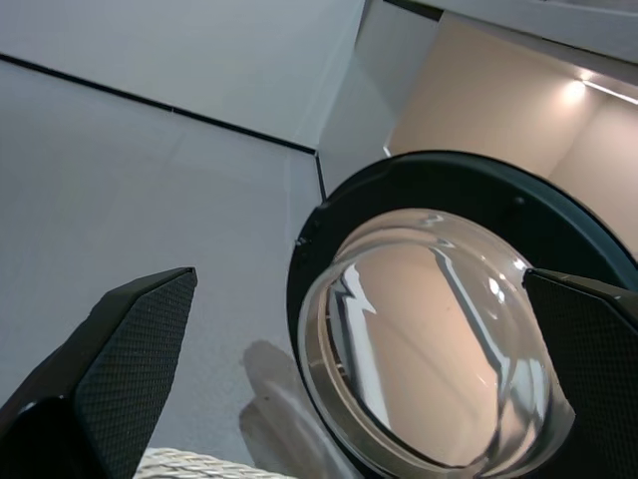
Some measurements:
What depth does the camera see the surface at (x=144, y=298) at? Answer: Approximately 8.5 centimetres
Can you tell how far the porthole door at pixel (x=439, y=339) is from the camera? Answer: Approximately 35.1 centimetres
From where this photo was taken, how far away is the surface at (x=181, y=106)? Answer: Approximately 161.8 centimetres
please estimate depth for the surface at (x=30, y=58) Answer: Approximately 143.9 centimetres
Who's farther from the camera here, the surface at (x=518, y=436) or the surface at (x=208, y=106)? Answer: The surface at (x=208, y=106)
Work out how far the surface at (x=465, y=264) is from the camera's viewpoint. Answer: Approximately 33.1 centimetres
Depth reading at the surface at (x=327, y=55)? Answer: Approximately 155.2 centimetres
